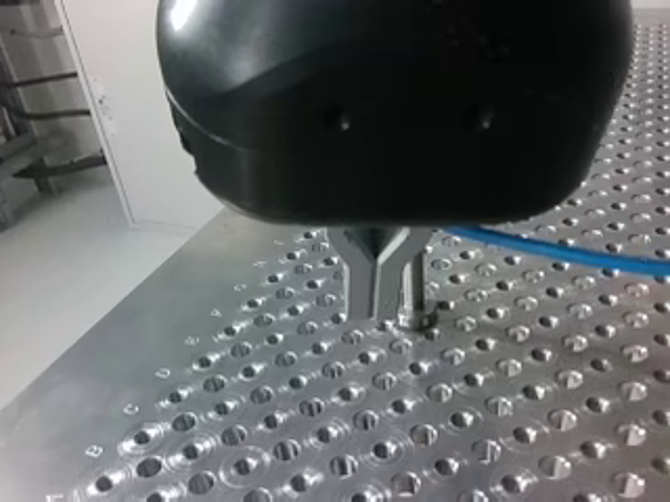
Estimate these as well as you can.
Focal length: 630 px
Input: the depth at the table at x=292, y=417 (cm)?
Output: Somewhere near 21.9 centimetres.
Input: the depth at the point at x=668, y=341 (cm)?
Output: Somewhere near 23.7 centimetres.
Input: the depth at the point at x=24, y=72 (cm)?
Output: Somewhere near 189.2 centimetres.
Input: the depth at the point at x=172, y=164 (cm)?
Output: Somewhere near 163.5 centimetres.
